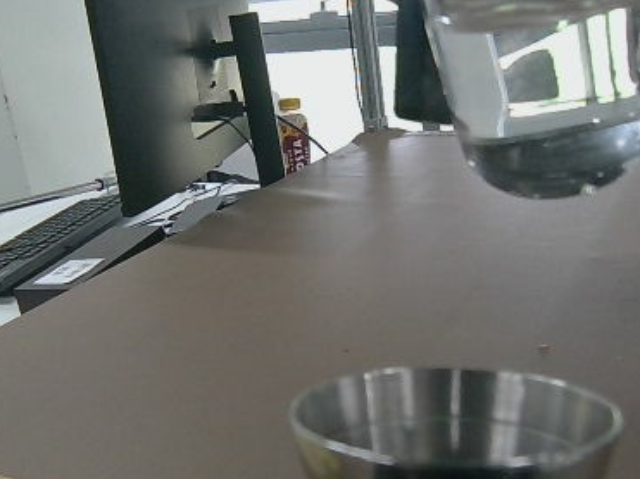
Between the surface at (504, 18) and the surface at (164, 188), the nearer to the camera turns out to be the surface at (504, 18).
Between the surface at (506, 364) and the surface at (175, 123), the nearer to the camera turns out to be the surface at (506, 364).
Between the surface at (190, 359) and the surface at (197, 457), the nearer to the camera turns out to be the surface at (197, 457).
The z-distance from the camera to the surface at (218, 441) is 51.8 cm.
The actual distance between the surface at (218, 441) and the surface at (164, 188) is close to 55.3 cm.
